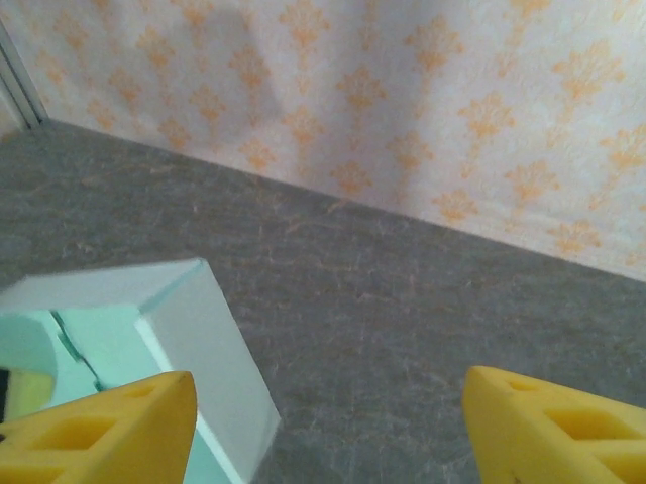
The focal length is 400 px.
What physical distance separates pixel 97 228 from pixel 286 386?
32.6cm

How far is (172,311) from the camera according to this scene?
0.524ft

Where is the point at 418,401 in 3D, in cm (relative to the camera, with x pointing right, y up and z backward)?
(8.4, -15.0, -36.2)

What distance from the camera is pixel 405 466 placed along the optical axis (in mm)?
324

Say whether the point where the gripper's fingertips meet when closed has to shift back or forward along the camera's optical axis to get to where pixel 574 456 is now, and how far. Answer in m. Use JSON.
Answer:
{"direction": "back", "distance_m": 0.037}

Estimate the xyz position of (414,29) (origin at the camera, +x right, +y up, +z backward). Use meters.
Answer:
(0.087, 0.208, -0.390)

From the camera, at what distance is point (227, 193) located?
0.56m

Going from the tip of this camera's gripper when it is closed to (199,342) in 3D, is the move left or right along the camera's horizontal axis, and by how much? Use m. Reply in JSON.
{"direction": "left", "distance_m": 0.056}

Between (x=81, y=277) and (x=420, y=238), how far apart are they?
0.40 m

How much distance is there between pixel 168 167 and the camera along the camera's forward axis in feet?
1.96

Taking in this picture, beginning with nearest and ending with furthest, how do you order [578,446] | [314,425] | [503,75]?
[578,446] → [314,425] → [503,75]

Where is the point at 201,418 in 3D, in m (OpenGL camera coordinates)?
(-0.054, -0.078, -0.169)

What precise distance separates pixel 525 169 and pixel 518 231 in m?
0.09

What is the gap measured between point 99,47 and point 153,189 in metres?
0.21

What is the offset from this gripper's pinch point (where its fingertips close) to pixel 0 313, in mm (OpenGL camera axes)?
(-170, -4, -110)

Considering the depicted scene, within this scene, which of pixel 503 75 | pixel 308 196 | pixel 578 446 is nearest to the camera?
pixel 578 446

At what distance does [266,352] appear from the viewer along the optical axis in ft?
1.28

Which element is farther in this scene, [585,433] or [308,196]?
[308,196]

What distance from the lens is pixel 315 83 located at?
466 mm

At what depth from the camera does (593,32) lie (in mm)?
340

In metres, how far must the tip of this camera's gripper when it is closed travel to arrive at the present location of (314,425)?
0.28

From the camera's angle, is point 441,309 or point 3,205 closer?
point 441,309

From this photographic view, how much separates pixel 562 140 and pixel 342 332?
30.4 centimetres

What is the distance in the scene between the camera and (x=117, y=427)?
0.07 meters

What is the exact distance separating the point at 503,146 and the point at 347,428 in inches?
13.12

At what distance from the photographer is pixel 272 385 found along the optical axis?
0.37 m
